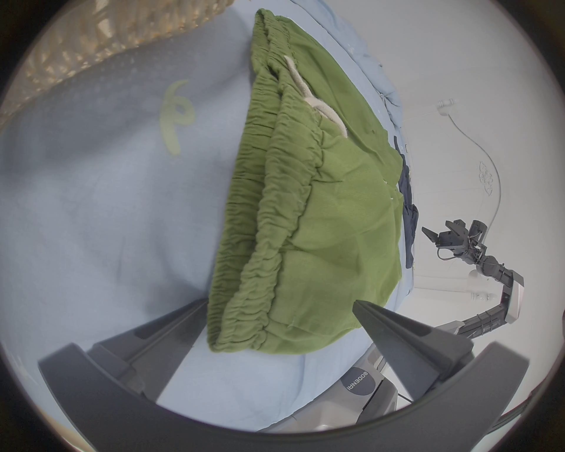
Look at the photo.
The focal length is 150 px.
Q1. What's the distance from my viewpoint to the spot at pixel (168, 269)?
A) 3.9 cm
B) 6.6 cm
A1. B)

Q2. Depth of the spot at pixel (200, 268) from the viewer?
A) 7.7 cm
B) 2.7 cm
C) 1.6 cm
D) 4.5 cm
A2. A)

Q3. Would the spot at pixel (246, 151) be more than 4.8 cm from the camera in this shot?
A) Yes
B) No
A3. A)

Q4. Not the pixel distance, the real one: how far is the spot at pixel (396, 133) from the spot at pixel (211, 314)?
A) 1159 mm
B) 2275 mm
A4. A)

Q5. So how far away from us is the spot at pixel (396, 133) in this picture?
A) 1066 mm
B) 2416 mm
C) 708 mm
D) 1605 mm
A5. C)

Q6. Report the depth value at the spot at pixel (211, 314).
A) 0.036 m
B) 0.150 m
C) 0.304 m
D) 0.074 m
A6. D)

